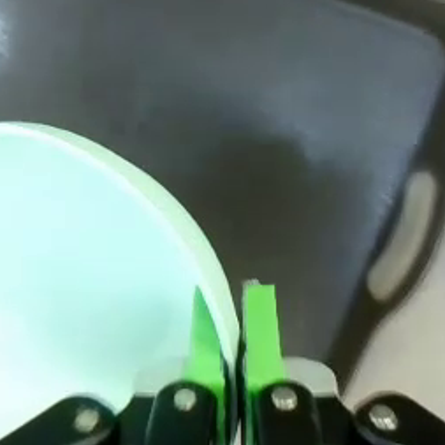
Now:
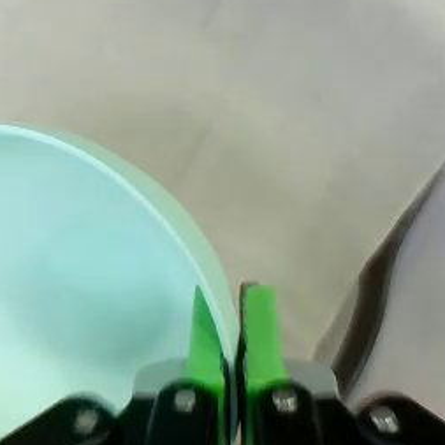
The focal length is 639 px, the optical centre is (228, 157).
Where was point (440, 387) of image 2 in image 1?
out of view
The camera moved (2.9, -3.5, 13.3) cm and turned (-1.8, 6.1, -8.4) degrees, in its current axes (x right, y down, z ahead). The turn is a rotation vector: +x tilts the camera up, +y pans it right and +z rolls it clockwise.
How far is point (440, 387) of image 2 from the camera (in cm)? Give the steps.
Match in image 1: out of view, so can't triangulate
Depth by eye ≈ 26.7 cm
